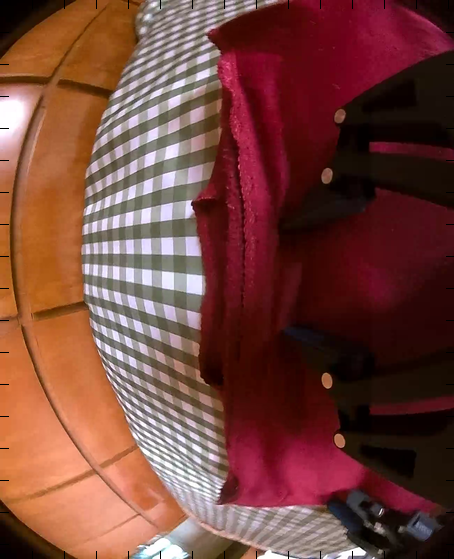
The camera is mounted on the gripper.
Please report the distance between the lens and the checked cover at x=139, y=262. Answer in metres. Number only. 0.194
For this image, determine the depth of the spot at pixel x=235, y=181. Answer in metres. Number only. 0.117
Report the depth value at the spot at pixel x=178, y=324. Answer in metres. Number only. 0.178
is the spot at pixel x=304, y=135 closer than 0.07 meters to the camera no
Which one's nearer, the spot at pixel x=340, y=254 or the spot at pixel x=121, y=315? spot at pixel x=340, y=254
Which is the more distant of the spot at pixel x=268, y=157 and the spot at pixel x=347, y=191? spot at pixel x=268, y=157
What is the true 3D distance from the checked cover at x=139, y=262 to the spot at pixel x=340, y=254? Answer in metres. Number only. 0.175
